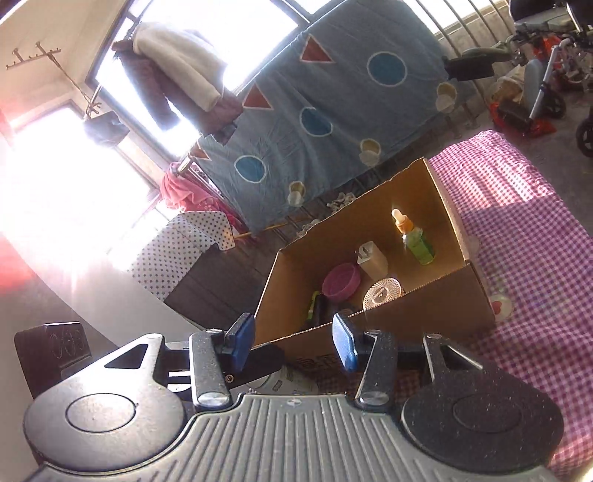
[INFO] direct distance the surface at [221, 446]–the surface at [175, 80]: 124 centimeters
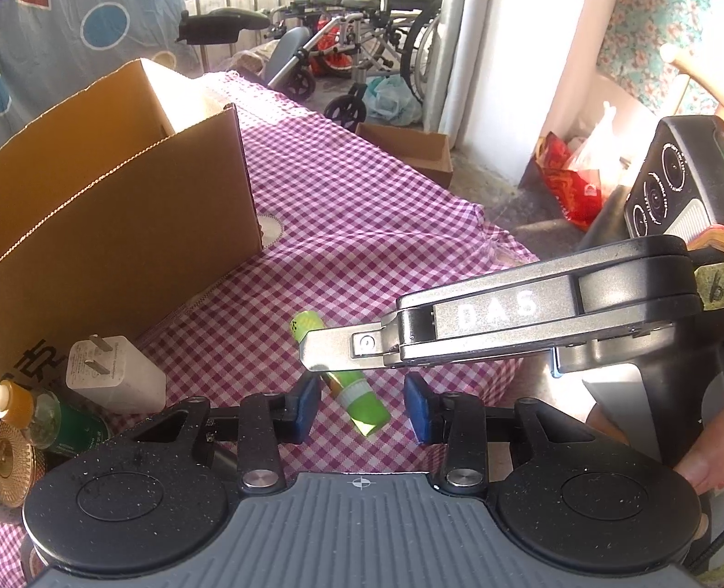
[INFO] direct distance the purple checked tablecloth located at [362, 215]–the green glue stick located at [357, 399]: 15 centimeters
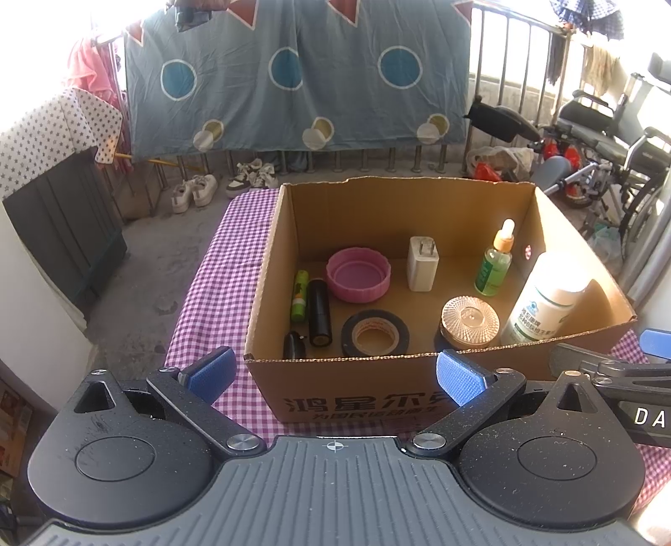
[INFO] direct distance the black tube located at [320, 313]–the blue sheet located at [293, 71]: 127 centimeters
